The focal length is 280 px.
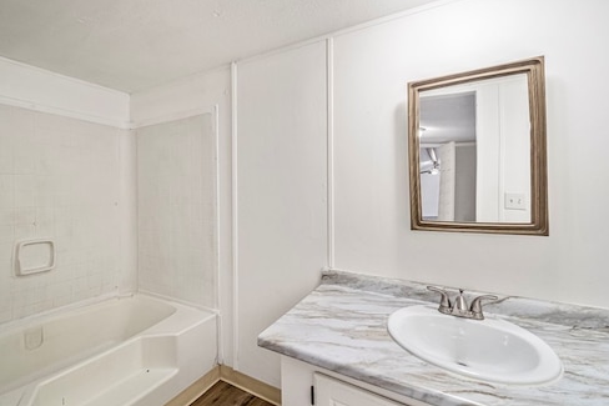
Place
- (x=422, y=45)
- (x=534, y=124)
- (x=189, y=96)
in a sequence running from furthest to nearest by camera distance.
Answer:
1. (x=189, y=96)
2. (x=422, y=45)
3. (x=534, y=124)

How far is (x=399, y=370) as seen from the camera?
867 mm

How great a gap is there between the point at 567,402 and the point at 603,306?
62cm

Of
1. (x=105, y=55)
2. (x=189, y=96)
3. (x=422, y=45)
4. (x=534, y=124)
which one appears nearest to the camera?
(x=534, y=124)

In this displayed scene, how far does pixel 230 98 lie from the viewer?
1938 millimetres

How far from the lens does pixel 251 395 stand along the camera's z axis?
1838mm

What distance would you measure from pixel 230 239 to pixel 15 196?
1.47m

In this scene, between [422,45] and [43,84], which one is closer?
[422,45]

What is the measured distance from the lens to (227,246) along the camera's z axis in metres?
1.98

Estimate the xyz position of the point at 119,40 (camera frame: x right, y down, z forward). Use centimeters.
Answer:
(-111, -97, 156)

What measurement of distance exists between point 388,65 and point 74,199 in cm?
240

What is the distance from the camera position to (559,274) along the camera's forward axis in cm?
122

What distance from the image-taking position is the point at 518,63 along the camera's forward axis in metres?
1.23

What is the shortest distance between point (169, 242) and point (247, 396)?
1263mm

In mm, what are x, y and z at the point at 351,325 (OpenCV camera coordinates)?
(174, 486, 1138)

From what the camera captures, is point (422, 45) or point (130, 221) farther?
point (130, 221)

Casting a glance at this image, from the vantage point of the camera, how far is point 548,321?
3.97 feet

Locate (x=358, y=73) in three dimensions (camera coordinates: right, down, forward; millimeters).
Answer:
(280, -710, 1562)

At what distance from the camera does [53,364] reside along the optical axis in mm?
1808

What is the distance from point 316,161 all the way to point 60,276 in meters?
2.09

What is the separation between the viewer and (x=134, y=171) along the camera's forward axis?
7.93 ft

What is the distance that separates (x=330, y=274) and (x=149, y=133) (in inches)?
75.6

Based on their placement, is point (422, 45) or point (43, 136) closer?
point (422, 45)
